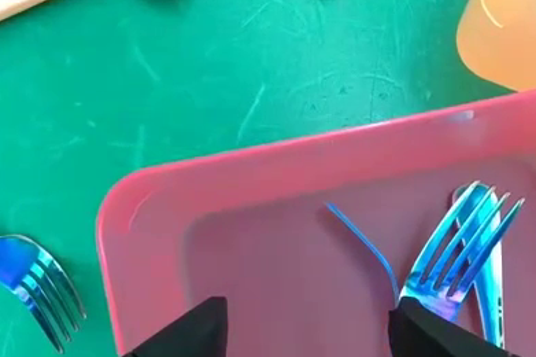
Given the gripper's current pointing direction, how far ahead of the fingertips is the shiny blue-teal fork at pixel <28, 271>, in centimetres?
8.9
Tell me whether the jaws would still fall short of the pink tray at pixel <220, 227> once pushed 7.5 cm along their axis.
yes
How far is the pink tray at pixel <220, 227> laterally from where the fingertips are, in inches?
1.3 left
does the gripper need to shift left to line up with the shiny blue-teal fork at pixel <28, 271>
yes
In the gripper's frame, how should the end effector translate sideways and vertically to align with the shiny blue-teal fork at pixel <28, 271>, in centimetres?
12.0 left and 2.8 down
